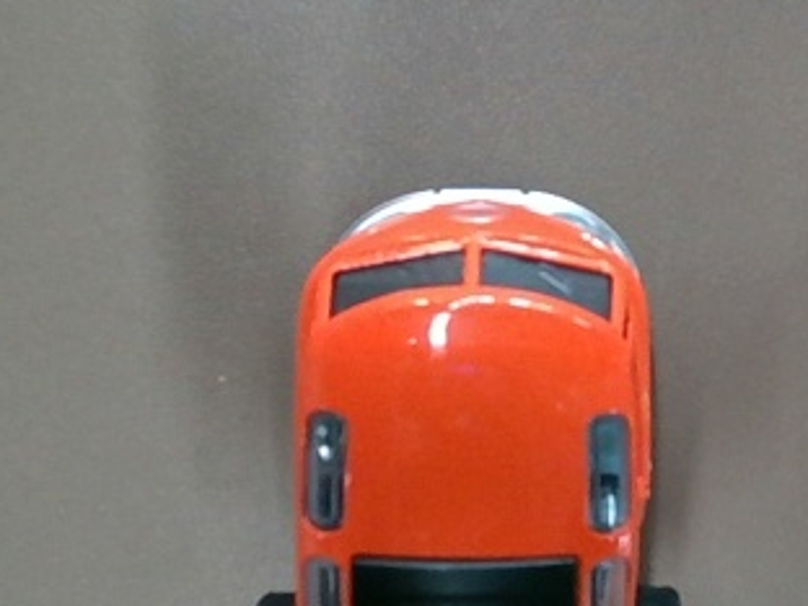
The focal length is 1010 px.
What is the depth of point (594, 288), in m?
0.120
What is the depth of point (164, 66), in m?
0.164
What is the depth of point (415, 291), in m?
0.116
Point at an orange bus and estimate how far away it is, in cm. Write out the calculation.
Location: (470, 330)
Edges: (299, 530), (640, 530)
Size in the image = 640 - 299 = 341 px
Physical size ≈ 4.0 cm
Distance = focal length · physical size / size in the image = 1010 · 4.0 / 341 = 11.8 cm
